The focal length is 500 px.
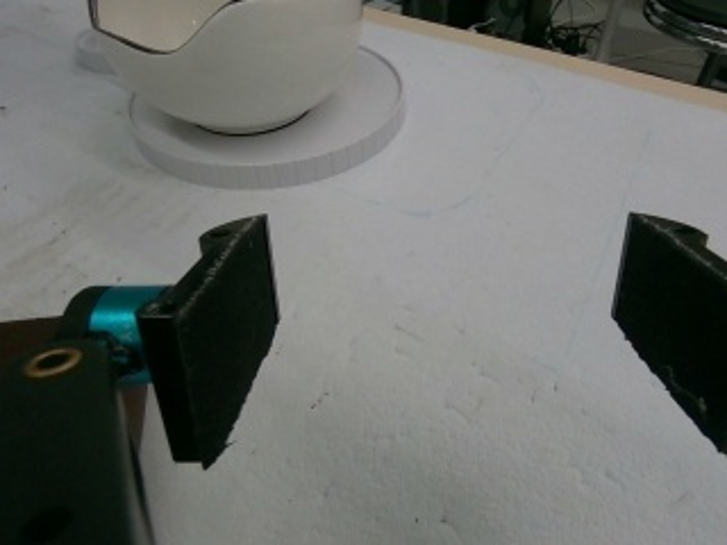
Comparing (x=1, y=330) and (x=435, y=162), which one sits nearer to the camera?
(x=1, y=330)

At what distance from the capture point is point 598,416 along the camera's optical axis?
166 mm

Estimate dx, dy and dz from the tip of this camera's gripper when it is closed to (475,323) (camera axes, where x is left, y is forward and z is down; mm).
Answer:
(-27, 86, 14)

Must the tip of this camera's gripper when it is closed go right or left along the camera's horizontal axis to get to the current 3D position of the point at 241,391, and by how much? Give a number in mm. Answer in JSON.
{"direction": "left", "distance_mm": 41}

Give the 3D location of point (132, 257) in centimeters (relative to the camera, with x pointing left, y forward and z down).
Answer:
(10.4, 23.4, -0.7)

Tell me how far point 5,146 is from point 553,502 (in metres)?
0.34

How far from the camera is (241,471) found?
16.3 cm

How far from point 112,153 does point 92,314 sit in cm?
24.2

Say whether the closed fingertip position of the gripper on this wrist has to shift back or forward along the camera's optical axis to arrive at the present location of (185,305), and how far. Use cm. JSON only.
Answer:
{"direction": "back", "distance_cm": 3.4}

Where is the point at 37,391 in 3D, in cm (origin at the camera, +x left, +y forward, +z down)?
(4.0, 6.5, 1.5)

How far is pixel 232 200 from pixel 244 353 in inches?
6.95

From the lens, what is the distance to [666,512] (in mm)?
143

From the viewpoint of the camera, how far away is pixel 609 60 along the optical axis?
1.69 meters

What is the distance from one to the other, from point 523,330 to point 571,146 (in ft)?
0.47

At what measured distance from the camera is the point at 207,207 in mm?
256

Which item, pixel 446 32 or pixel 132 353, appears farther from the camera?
pixel 446 32

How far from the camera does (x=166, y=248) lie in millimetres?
237

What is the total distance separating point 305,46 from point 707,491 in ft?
0.77

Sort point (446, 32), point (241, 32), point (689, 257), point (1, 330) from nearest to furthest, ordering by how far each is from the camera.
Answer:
point (689, 257)
point (1, 330)
point (241, 32)
point (446, 32)

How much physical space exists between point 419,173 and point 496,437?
15.2 centimetres

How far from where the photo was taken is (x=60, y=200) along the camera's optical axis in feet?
0.87

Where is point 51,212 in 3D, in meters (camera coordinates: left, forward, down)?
(0.154, 0.258, -0.030)

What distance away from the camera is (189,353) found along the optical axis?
0.08 meters

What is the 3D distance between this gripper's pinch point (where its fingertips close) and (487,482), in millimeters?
77

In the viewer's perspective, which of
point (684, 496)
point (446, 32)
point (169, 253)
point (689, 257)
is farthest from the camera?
point (446, 32)

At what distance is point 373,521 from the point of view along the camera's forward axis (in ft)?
0.49

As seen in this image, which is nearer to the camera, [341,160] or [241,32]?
[241,32]
